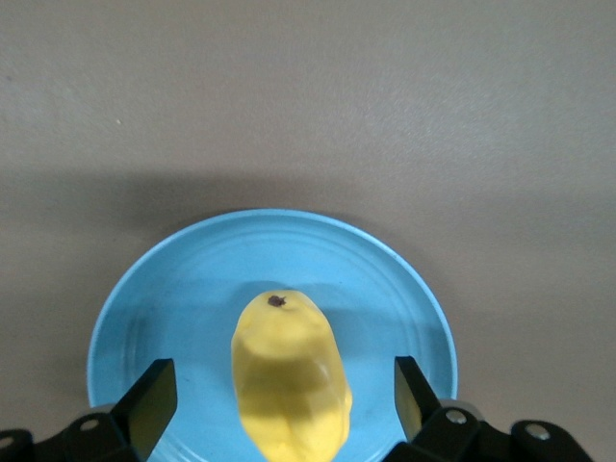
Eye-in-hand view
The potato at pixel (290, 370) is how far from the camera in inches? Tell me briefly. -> Roughly 5.9 inches from the viewpoint.
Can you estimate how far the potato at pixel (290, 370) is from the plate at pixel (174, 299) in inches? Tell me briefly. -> Looks like 3.3 inches.
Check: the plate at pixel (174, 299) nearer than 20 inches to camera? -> Yes.
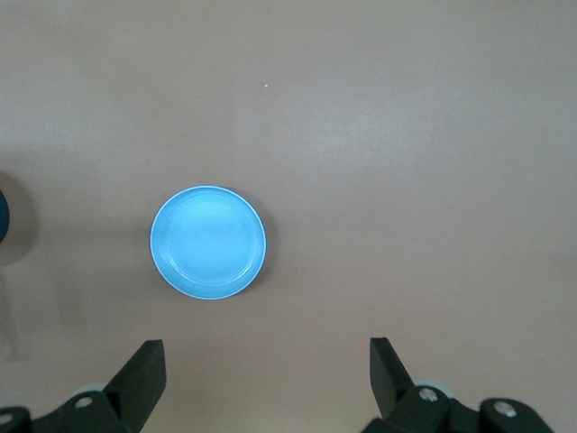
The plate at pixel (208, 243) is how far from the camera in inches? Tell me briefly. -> Roughly 23.8 inches from the viewpoint.
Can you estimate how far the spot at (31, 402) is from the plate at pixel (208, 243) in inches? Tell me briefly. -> Looks like 18.4 inches.
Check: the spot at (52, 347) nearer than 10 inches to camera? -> No.
